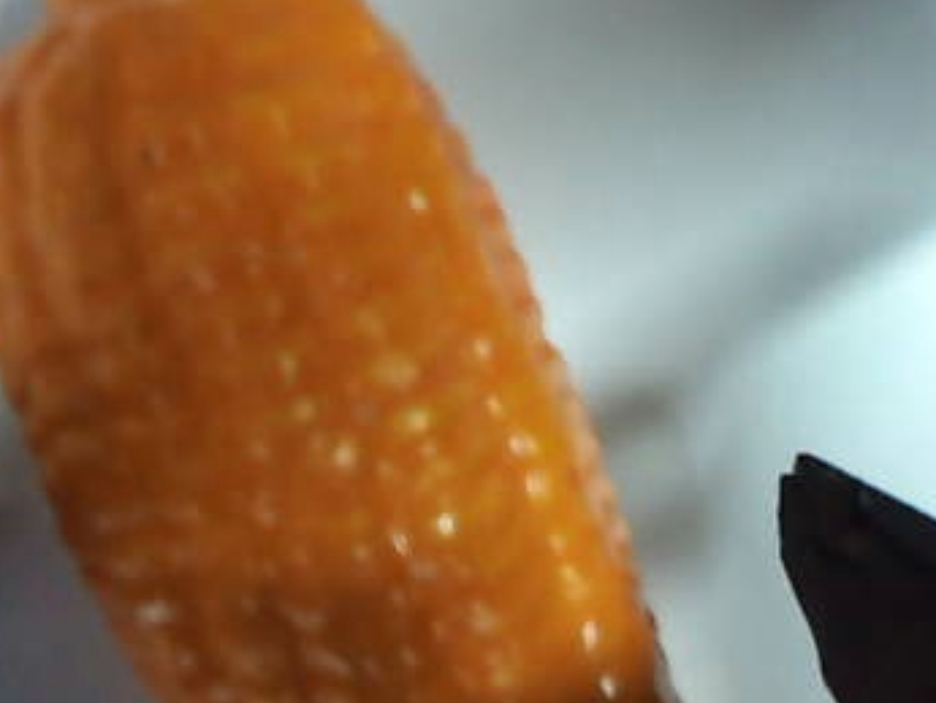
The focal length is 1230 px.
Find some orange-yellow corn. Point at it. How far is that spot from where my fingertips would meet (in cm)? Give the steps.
Where the fingertips would meet: pixel (370, 502), depth ≈ 13.3 cm
Orange-yellow corn: pixel (310, 435), depth ≈ 10.5 cm
Forward = object depth - fingertip depth = 10.5 - 13.3 = -2.8 cm
Right of the fingertips ≈ -0.5 cm
Down from the fingertips ≈ -1.1 cm
Total distance = √(forward² + right² + down²) = √((-2.8)² + (-0.5)² + (-1.1)²) = 3.0 cm
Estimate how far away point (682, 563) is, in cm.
15.7
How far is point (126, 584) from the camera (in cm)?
11.1
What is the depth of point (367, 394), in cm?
10.6
